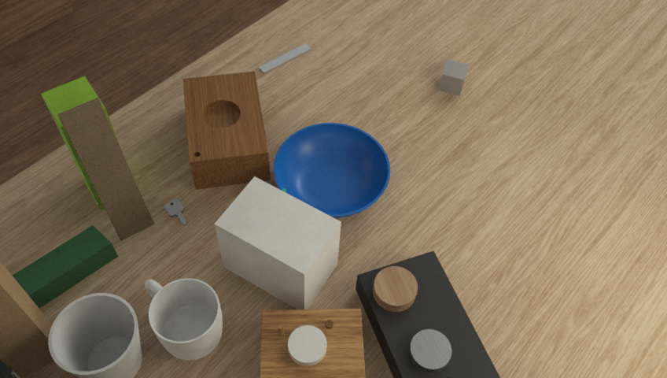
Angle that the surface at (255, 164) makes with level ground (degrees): 90 deg
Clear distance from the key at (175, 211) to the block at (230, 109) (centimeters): 2.6 cm
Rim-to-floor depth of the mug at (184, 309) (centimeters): 5.3 cm
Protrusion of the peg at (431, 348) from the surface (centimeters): 1.0 cm
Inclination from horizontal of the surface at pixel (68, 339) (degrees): 81 deg
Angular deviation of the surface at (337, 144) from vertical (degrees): 45 deg
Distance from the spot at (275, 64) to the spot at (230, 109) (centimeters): 14.2 cm
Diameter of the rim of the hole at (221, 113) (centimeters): 4.7 cm
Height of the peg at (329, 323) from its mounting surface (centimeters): 0.6 cm
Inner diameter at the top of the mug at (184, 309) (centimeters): 6.7 cm
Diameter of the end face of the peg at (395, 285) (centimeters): 4.6 cm
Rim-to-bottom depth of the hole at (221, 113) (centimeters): 1.1 cm
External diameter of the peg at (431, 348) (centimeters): 4.2 cm
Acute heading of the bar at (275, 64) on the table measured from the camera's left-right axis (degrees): 39 deg
